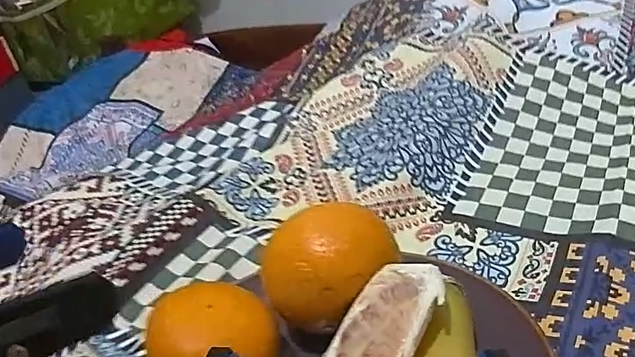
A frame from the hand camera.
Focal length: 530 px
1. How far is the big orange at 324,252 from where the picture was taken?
Approximately 9.0 inches.
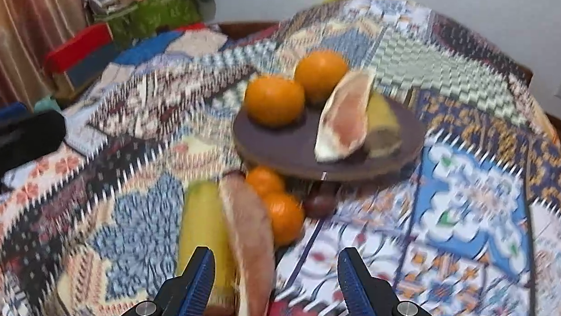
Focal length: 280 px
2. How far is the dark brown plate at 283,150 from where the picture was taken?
Approximately 10.4 inches.
